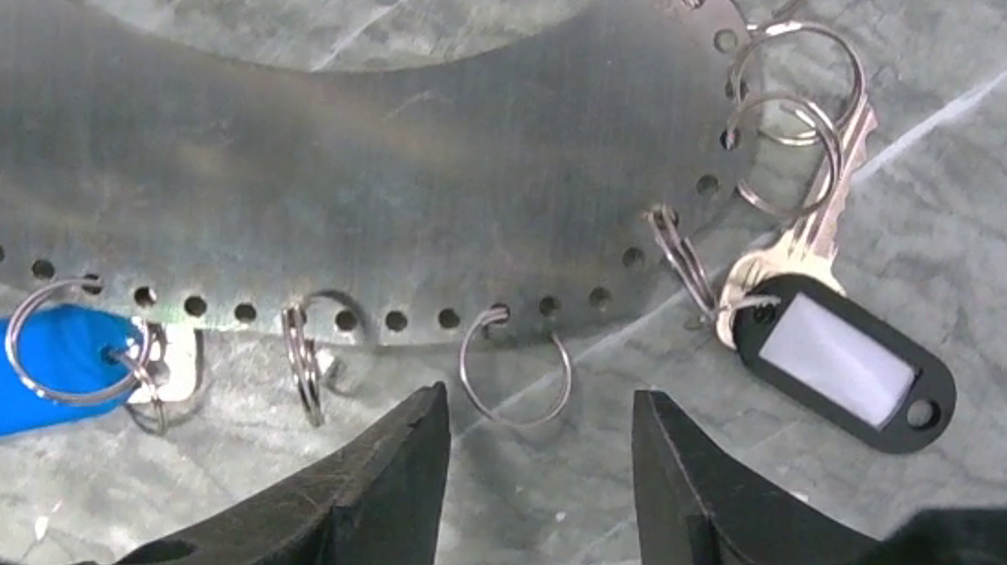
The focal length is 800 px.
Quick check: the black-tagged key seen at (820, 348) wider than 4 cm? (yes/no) no
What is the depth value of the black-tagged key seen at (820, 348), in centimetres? 15.5 cm
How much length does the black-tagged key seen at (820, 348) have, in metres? 0.046 m
